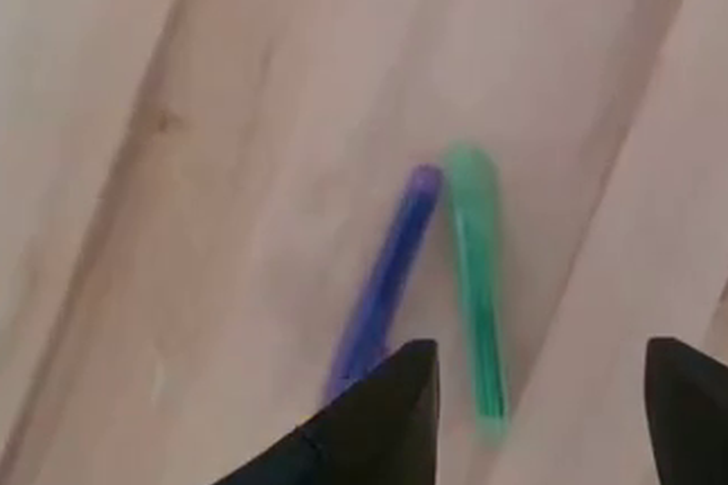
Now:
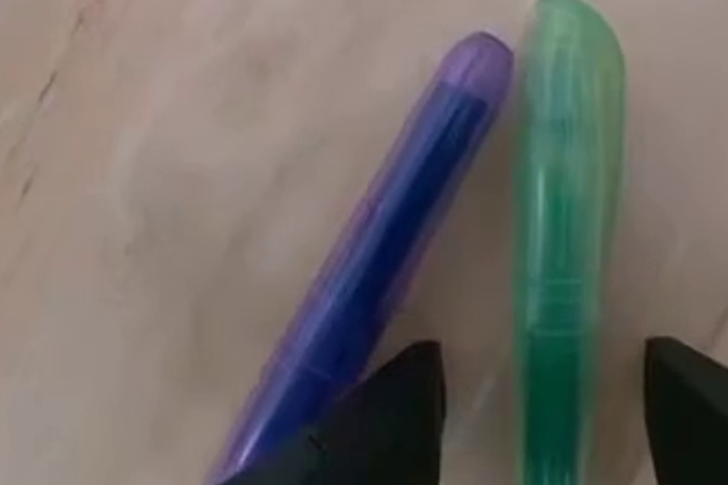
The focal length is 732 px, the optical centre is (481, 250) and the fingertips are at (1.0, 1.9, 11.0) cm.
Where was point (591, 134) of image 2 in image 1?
[483, 203]
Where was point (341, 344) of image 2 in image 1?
[377, 319]
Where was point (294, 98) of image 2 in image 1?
[338, 203]
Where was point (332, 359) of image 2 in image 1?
[371, 334]
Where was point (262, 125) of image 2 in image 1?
[325, 218]
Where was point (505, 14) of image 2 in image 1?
[435, 154]
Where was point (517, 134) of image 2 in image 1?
[448, 208]
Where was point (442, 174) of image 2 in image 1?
[414, 232]
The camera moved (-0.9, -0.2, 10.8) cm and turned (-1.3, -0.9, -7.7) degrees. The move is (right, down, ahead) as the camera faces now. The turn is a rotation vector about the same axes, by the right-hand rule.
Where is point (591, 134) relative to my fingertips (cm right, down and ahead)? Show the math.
In image 1: (483, 203)
Lens distortion: small
Without the rotation = (483, 203) rotated by (1.3, 0.9, 7.7) degrees = (502, 188)
Parallax in x = 502 - 591 = -89 px
Pixels from centre = 502 - 481 = 21 px
Depth = (focal length * move right - pixels from centre * move ahead) / parallax = (732 * (-0.9) - 21 * 10.8) / (-89) = (-658.8 - 226.8) / (-89) = -885.6 / (-89) = 10.0 cm
Right of the camera = (x - centre x) * depth / focal length = (591 - 481) * 10.0 / 732 = 1.5 cm
Down from the camera = (y - centre y) * depth / focal length = (134 - 250) * 10.0 / 732 = -1.6 cm
Offset = (right, down, depth) - fingertips = (1.5, -1.6, 10.0) - (1.0, 1.9, 11.0) = (0.5, -3.5, -1.0) cm
Would the fingertips close on that exact spot? no
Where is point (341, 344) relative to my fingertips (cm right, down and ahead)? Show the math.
In image 1: (377, 319)
Lens distortion: small
Without the rotation = (377, 319) rotated by (1.3, 0.9, 7.7) degrees = (382, 288)
Parallax in y = 288 - 344 = -56 px
Pixels from centre = 288 - 250 = 38 px
Depth = (focal length * move down - pixels from centre * move ahead) / parallax = (732 * (-0.2) - 38 * 10.8) / (-56) = (-146.4 - 410.4) / (-56) = -556.8 / (-56) = 9.9 cm
Right of the camera = (x - centre x) * depth / focal length = (341 - 481) * 9.9 / 732 = -1.9 cm
Down from the camera = (y - centre y) * depth / focal length = (344 - 250) * 9.9 / 732 = 1.3 cm
Offset = (right, down, depth) - fingertips = (-1.9, 1.3, 9.9) - (1.0, 1.9, 11.0) = (-2.9, -0.6, -1.1) cm
Would the fingertips close on that exact spot? maybe
